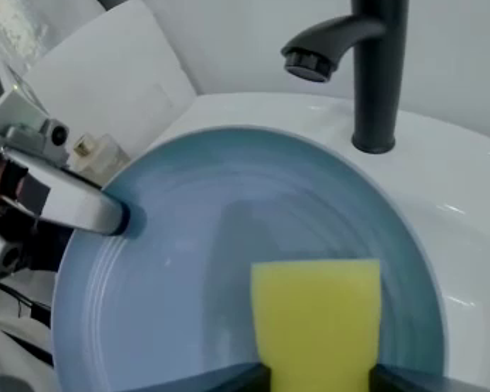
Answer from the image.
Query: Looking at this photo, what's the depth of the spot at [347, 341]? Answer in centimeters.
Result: 7 centimeters
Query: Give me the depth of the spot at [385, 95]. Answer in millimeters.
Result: 150 millimeters
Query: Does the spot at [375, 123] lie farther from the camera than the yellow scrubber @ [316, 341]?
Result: Yes
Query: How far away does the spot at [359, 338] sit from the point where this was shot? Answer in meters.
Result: 0.07 meters
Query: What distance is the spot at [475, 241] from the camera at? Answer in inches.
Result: 4 inches
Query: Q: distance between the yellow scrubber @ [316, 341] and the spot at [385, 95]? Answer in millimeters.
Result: 186 millimeters
